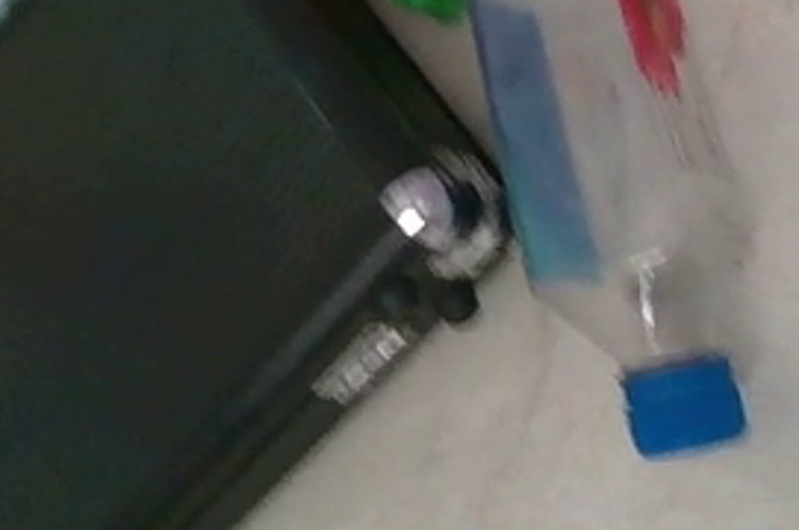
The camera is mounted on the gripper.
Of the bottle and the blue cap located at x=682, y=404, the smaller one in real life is the blue cap.
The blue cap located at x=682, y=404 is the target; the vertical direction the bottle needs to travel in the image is down.
